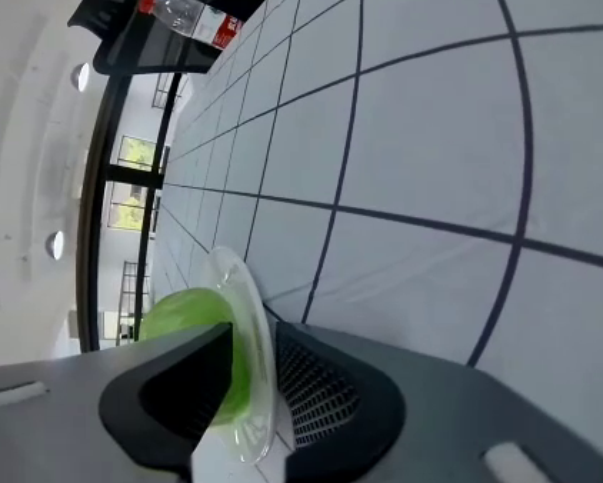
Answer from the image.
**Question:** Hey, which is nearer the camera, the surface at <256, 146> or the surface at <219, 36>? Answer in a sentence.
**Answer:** Of the surface at <256, 146> and the surface at <219, 36>, the camera is closer to the surface at <256, 146>.

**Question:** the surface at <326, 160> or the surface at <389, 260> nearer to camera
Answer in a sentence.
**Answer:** Comparing how far the surface at <326, 160> and the surface at <389, 260> are from the camera, the nearer is the surface at <389, 260>.

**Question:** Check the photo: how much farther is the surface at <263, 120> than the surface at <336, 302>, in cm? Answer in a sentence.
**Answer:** From the viewpoint, the surface at <263, 120> is farther than the surface at <336, 302> by approximately 5.7 cm.

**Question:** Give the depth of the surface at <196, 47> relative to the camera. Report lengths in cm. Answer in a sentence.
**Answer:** In this image, the depth of the surface at <196, 47> is roughly 43.3 cm.

